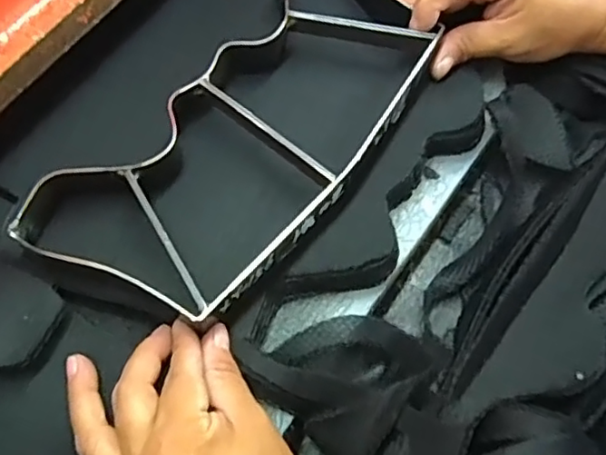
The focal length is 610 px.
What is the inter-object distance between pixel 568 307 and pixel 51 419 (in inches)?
11.36

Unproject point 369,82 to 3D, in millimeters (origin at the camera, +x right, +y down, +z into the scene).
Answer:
(45, -99, 416)

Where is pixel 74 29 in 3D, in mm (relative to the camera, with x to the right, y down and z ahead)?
(-144, -125, 367)

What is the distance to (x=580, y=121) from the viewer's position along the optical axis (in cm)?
45.1

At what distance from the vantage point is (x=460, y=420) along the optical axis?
0.33 meters

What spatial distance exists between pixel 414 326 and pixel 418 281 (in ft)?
0.11

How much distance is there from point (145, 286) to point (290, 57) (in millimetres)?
199

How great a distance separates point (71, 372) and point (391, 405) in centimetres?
17.2

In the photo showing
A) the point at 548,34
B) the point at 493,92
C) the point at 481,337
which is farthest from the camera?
the point at 493,92

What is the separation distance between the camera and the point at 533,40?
39.7 cm

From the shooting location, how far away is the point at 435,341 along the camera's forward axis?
1.293ft

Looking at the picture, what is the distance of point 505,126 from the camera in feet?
1.29

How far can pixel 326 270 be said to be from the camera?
358mm

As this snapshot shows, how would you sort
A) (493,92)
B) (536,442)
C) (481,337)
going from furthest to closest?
(493,92), (481,337), (536,442)

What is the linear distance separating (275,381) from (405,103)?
19.6 cm

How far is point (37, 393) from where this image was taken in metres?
0.33

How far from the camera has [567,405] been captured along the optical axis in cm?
33.0

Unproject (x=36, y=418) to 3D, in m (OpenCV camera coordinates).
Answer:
(-0.143, 0.102, 0.321)

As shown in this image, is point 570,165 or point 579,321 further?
point 570,165

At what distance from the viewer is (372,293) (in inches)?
15.06

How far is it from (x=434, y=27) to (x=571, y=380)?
0.22 m

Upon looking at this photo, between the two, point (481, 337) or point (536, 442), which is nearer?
point (536, 442)

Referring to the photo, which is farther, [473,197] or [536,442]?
[473,197]
